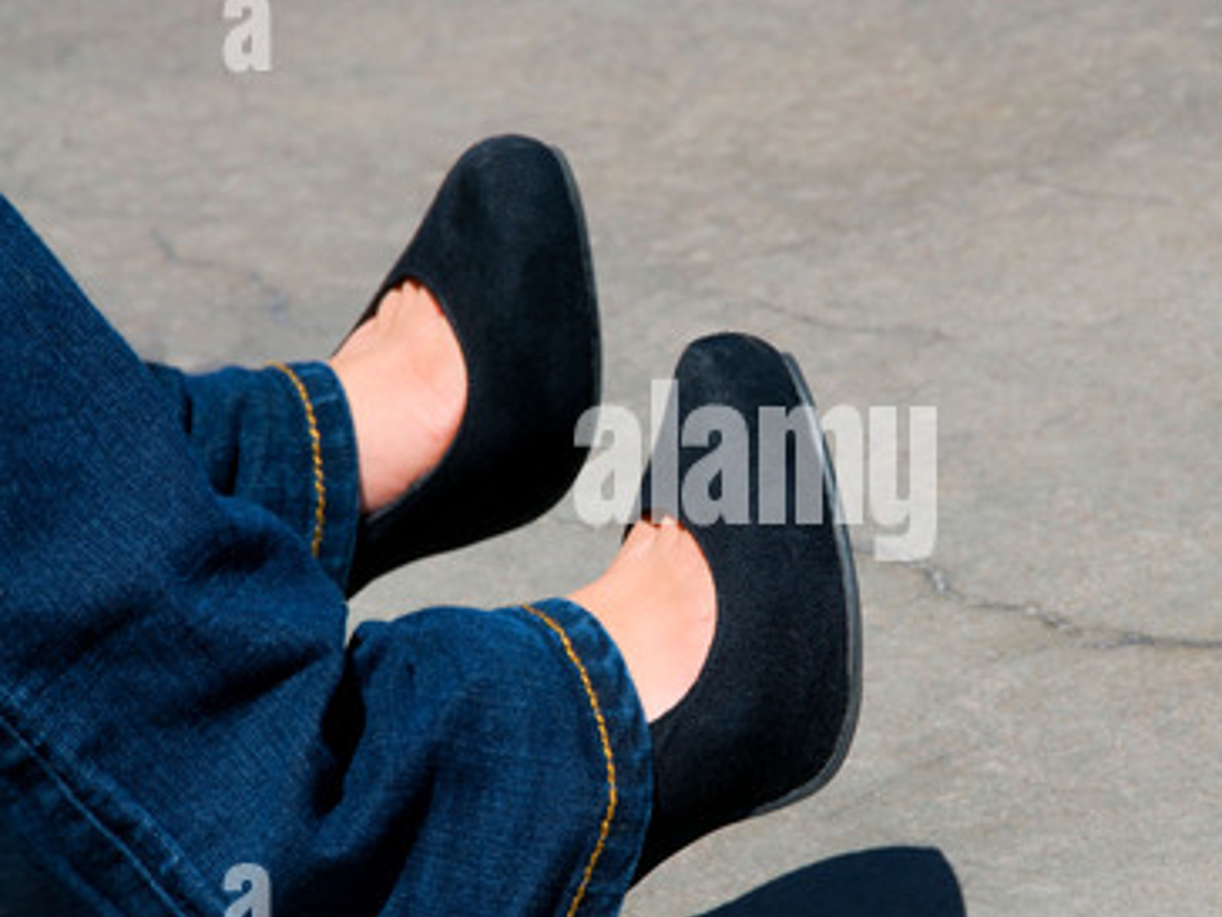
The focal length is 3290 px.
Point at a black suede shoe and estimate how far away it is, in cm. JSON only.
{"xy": [760, 596], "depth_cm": 130.9}
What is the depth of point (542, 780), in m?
1.23
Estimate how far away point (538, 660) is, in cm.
124.3
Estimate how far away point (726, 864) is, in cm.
147.1
